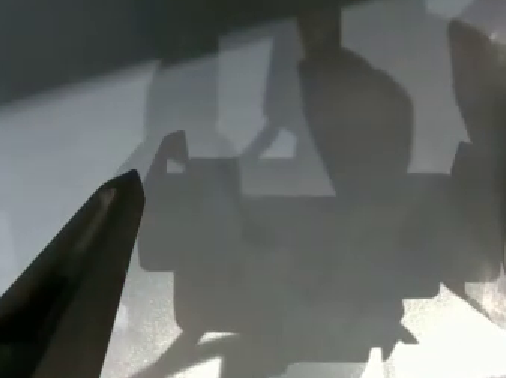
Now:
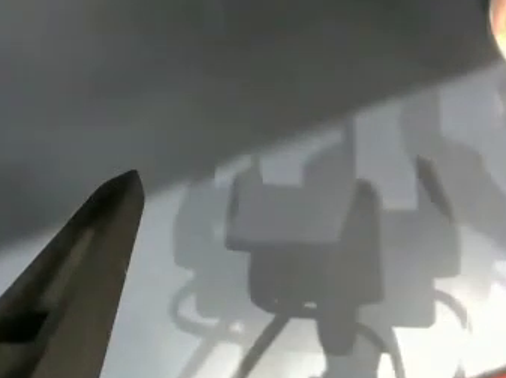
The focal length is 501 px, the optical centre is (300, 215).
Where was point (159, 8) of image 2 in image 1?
out of view
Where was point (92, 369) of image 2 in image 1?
on the gripper
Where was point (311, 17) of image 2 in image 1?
out of view
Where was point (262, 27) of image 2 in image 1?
out of view
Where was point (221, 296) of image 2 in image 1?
hidden
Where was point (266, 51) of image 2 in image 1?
out of view
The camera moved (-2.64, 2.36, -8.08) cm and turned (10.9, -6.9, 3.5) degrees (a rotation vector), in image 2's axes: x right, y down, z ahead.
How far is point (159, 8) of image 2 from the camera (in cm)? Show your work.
Same point in image 1: out of view, so can't triangulate
Depth by eye ~ 28.2 cm
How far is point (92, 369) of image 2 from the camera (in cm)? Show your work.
Same point in image 1: it moves with the camera, so can't triangulate
Depth by eye ~ 9.8 cm
